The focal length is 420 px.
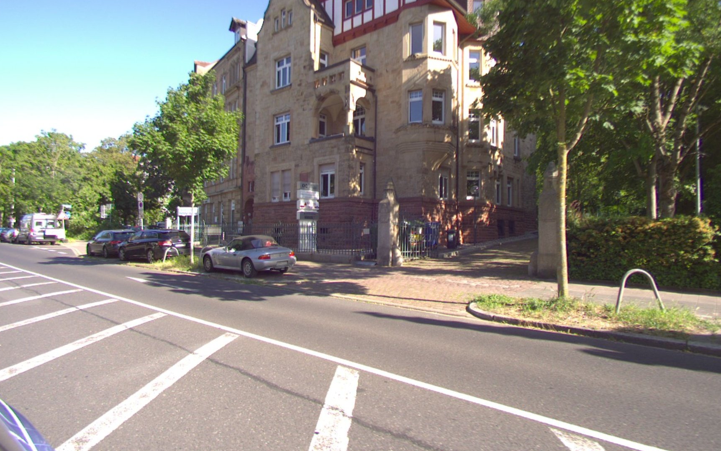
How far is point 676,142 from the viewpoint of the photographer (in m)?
12.1

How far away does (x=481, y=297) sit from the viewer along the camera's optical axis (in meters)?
10.1

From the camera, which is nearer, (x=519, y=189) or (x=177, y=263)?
(x=177, y=263)

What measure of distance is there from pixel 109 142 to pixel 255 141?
54.3 metres

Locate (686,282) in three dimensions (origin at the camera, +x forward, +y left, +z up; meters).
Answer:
(9.93, -7.62, -1.29)

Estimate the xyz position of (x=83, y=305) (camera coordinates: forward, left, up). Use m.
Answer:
(8.64, 5.80, -1.62)

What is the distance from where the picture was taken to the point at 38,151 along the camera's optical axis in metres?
58.3

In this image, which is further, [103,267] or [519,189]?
[519,189]

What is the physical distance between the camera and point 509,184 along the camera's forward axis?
28.6m

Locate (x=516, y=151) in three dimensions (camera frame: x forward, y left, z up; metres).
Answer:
(29.79, -11.03, 5.12)

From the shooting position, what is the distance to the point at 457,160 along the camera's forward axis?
24435mm

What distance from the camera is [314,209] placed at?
2017cm

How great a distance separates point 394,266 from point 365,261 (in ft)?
6.39

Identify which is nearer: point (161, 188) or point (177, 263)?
point (177, 263)

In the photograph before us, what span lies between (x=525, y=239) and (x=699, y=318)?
77.1ft

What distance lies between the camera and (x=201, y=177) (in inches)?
668

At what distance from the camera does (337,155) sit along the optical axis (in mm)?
22754

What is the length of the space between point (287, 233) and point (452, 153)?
10658mm

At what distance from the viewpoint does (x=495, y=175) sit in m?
26.0

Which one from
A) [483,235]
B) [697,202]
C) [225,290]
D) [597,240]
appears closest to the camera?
[597,240]

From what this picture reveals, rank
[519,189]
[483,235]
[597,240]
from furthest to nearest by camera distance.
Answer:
[519,189], [483,235], [597,240]

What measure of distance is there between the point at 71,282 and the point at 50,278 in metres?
1.45

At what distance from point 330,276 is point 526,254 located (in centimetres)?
999
